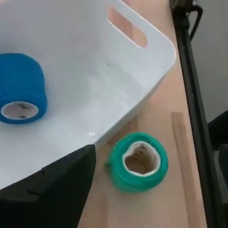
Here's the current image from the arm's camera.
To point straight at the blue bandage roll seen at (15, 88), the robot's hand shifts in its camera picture up.
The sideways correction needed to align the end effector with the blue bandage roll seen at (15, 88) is twelve centimetres to the left.
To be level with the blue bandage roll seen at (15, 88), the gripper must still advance eight centimetres.
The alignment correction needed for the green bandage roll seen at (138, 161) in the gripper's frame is one centimetre to the left and six centimetres down.
